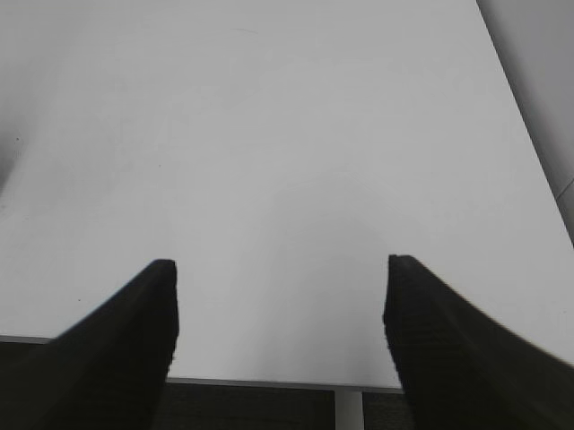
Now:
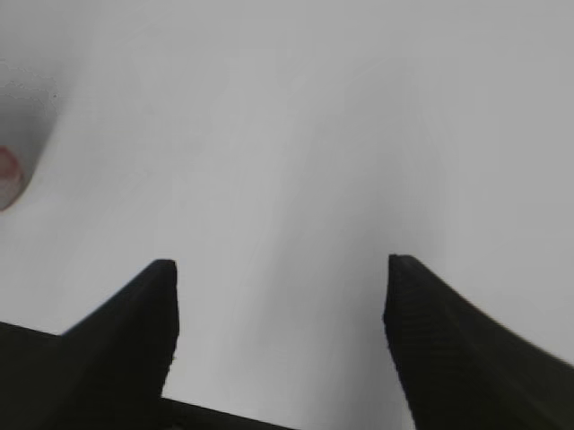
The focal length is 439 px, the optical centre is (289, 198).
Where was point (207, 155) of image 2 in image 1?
[162, 162]
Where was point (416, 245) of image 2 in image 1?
[362, 207]
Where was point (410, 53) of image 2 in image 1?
[330, 69]
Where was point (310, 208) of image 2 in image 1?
[262, 191]
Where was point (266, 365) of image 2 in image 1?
[238, 330]
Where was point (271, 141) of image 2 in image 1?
[219, 144]
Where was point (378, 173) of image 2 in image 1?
[318, 157]
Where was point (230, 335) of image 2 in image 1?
[199, 308]
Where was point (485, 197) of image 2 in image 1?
[414, 163]
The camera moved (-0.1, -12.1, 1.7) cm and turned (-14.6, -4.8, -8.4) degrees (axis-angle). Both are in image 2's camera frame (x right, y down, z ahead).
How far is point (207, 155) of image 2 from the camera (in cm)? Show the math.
Match in image 1: (162, 162)
Lens distortion: small
With the camera's turn undone = (162, 162) rotated by (14.6, 4.8, 8.4) degrees = (210, 30)
Disparity in y = 30 - 155 = -125 px
Pixels from centre = 30 - 198 = -168 px
Depth = (focal length * move down - pixels from centre * move ahead) / disparity = (439 * (-12.1) - (-168) * 1.7) / (-125) = (-5311.9 - (-285.6)) / (-125) = -5026.3 / (-125) = 40.2 cm
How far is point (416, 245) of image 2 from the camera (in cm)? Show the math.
Match in image 1: (362, 207)
Lens distortion: small
With the camera's turn undone = (362, 207) rotated by (14.6, 4.8, 8.4) degrees = (409, 107)
Disparity in y = 107 - 245 = -138 px
Pixels from centre = 107 - 198 = -91 px
Depth = (focal length * move down - pixels from centre * move ahead) / disparity = (439 * (-12.1) - (-91) * 1.7) / (-138) = (-5311.9 - (-154.7)) / (-138) = -5157.2 / (-138) = 37.4 cm
